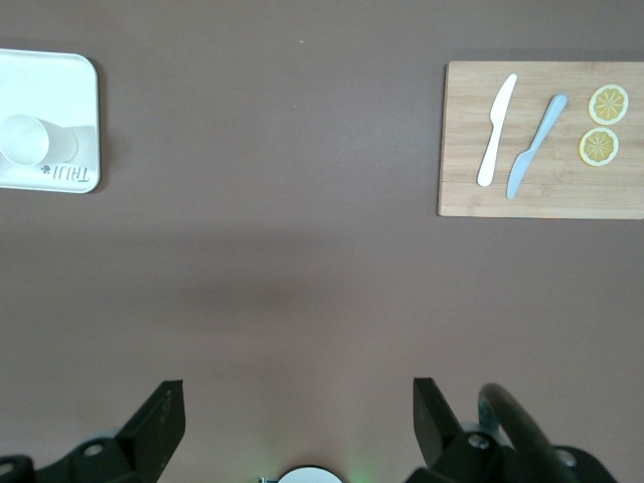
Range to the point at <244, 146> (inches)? I'd estimate 25.2 in.
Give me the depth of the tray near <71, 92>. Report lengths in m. Its depth is about 0.629 m.
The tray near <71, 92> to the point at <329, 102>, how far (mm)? Straight line: 420 mm.
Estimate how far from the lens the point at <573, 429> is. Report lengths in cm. About 70.1 cm from the camera.
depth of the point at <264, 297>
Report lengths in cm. About 67.9 cm from the camera.
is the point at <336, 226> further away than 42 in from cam No.
